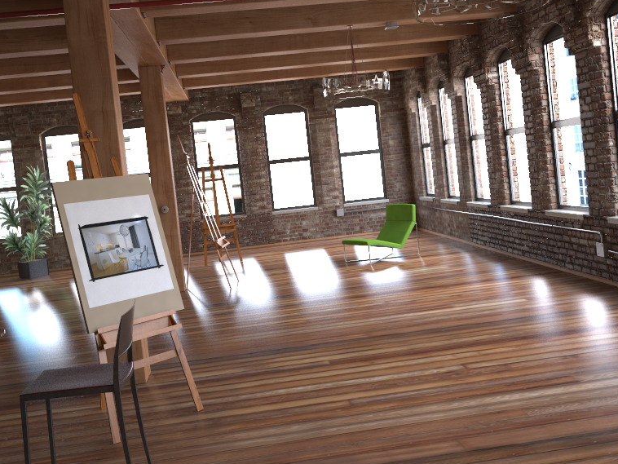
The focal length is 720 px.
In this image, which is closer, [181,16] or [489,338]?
[489,338]

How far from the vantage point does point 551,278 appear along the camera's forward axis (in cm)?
800

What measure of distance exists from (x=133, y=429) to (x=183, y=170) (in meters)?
10.4

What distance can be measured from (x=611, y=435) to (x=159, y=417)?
2679mm

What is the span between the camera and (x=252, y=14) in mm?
8269

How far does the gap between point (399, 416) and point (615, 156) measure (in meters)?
4.29

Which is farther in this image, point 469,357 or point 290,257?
point 290,257

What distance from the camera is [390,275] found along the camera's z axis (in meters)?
9.41

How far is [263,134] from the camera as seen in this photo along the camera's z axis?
14710 mm

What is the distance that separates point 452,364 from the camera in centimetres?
517

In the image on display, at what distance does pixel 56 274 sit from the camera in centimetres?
1371

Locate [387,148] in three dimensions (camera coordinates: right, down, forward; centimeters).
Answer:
(164, -173, 1496)

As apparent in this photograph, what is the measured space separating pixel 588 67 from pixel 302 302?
3.91 metres

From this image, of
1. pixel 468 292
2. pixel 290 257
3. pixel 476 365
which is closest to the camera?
pixel 476 365

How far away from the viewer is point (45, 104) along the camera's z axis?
1411 cm

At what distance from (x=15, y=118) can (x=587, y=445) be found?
12.9 m

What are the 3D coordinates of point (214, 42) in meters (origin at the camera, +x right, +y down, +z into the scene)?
(-1.28, -2.57, 9.68)

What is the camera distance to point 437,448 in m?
3.73

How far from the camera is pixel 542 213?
346 inches

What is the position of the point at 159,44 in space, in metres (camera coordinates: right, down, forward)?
(-1.74, -2.18, 8.32)

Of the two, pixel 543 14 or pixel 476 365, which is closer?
pixel 476 365

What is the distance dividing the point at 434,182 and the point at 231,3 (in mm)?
7331

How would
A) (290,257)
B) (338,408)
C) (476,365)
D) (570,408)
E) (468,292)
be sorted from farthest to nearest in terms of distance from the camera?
(290,257), (468,292), (476,365), (338,408), (570,408)
